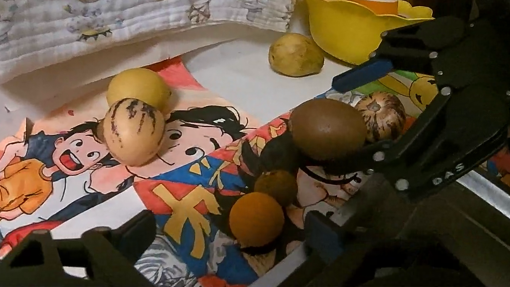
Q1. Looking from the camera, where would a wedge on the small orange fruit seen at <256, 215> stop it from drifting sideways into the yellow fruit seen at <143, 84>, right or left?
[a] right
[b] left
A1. [b] left

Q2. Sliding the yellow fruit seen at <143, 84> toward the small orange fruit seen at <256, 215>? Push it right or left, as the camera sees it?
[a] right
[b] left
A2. [a] right

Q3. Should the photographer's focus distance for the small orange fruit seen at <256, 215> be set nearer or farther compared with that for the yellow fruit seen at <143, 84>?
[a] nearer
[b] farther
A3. [a] nearer

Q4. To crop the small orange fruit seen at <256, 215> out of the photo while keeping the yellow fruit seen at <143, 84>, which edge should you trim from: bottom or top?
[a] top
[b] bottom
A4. [b] bottom

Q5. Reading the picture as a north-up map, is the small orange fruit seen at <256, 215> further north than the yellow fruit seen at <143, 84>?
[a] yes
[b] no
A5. [b] no

